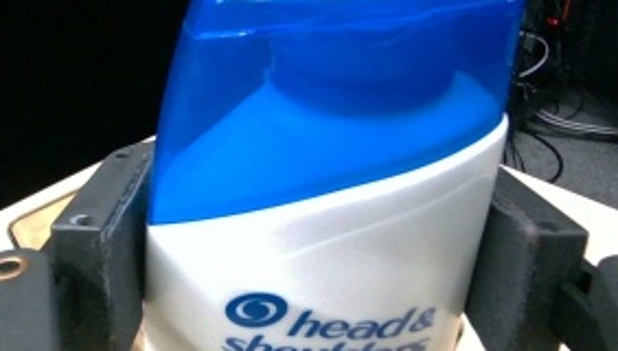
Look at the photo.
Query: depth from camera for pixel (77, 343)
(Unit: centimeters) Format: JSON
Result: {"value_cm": 7.1}
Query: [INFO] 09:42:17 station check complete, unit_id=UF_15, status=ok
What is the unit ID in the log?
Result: The unit ID in the log is UF_15.
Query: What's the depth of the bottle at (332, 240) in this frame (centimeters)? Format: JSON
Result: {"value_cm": 6.9}
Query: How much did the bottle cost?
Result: Can't tell from the photo.
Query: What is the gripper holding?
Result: The gripper is holding a Head & Shoulders bottle.
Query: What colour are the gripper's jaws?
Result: The gripper's jaws are dark grey.
